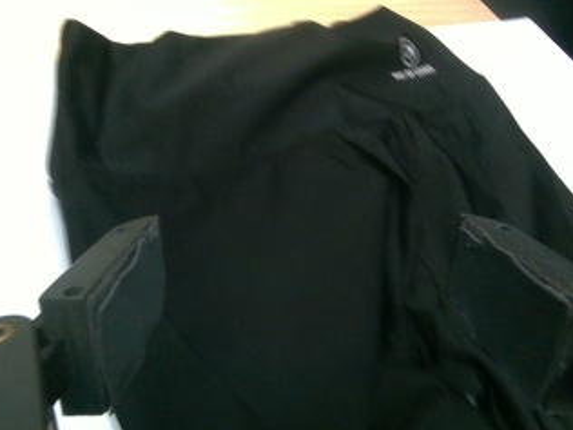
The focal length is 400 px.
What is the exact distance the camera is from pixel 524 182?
0.294 meters

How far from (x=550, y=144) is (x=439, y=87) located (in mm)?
112

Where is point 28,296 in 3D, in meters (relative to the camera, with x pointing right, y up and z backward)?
(-0.109, -0.034, -0.159)

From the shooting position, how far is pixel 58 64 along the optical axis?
228 mm

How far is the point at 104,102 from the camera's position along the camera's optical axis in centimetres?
22.7

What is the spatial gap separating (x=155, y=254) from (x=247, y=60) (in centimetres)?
20.5

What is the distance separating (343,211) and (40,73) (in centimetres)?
19.6

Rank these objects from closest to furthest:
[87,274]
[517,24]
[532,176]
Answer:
[87,274] → [532,176] → [517,24]

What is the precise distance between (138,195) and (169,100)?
6.4 cm

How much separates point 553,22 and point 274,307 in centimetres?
55.2

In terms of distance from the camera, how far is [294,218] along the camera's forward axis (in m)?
0.223

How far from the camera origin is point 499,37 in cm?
41.8

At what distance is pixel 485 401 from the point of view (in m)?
0.206

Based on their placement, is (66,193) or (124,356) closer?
(124,356)

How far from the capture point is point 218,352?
7.13 inches

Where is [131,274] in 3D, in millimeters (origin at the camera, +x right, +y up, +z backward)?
(-31, -12, -76)

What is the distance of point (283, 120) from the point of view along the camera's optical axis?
0.246 metres

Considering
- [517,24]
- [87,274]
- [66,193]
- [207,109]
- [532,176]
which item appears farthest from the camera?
[517,24]

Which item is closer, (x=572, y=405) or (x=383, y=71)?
(x=572, y=405)

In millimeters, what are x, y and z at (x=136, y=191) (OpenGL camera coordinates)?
(-80, 13, -206)

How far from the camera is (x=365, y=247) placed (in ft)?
0.742

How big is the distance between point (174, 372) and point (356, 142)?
0.560 feet

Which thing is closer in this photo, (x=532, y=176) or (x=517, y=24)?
(x=532, y=176)
